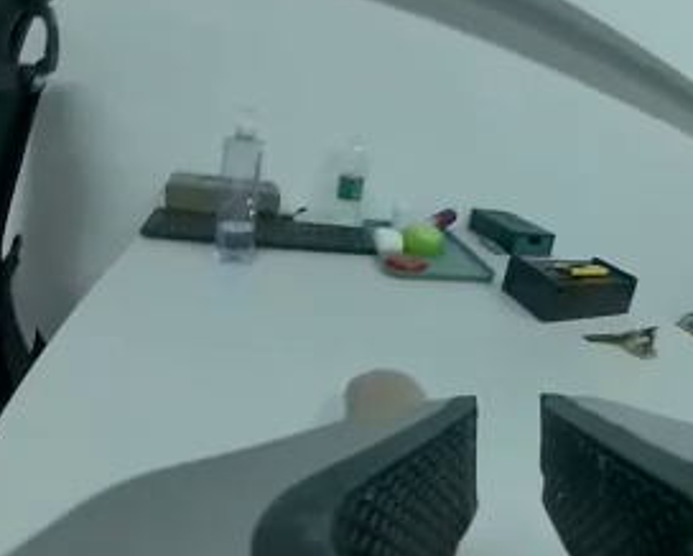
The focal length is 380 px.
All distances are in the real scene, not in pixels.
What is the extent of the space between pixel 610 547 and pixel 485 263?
79.1cm

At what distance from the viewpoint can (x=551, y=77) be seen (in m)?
0.985

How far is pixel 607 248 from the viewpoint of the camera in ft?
4.273

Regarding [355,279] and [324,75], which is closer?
[355,279]

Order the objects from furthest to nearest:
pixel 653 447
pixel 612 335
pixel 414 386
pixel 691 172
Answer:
pixel 691 172 > pixel 612 335 > pixel 414 386 > pixel 653 447

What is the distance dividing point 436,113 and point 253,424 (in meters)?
0.915

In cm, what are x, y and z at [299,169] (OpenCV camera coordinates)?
(-12.9, -27.2, 101.2)

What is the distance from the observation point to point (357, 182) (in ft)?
3.215

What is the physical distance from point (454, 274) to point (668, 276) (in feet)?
5.083

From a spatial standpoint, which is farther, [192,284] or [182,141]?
[182,141]

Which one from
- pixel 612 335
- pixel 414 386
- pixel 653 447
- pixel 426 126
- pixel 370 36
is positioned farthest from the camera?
pixel 426 126

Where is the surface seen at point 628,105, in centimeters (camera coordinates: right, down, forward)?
(100.8, -64.2, 105.7)

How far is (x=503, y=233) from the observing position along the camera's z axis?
38.63 inches

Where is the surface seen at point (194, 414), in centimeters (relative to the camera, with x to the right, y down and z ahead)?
(-14.4, 12.5, 37.7)

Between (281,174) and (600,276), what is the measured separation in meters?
0.802

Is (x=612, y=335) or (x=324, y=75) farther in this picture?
(x=324, y=75)

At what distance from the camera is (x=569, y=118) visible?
41.32 inches

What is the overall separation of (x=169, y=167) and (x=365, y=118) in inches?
19.83

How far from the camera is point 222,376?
0.434m

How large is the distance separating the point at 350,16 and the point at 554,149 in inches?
30.19

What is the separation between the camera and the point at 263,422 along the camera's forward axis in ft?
1.241

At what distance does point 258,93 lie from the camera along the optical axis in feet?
3.029

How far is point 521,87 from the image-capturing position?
990 mm
